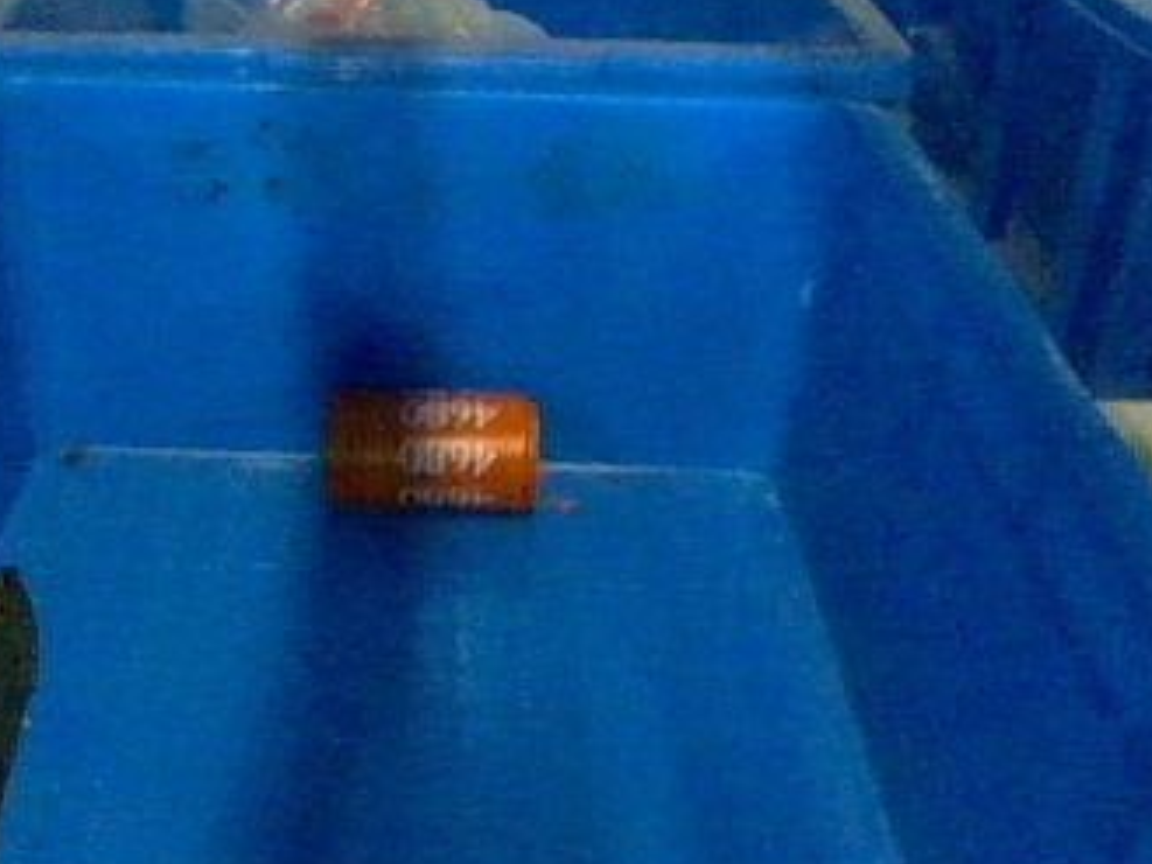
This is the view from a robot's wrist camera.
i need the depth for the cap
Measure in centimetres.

Around 50.6 centimetres.

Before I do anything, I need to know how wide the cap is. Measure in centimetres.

Close to 4.4 centimetres.

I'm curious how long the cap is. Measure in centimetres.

Roughly 7.9 centimetres at its longest.

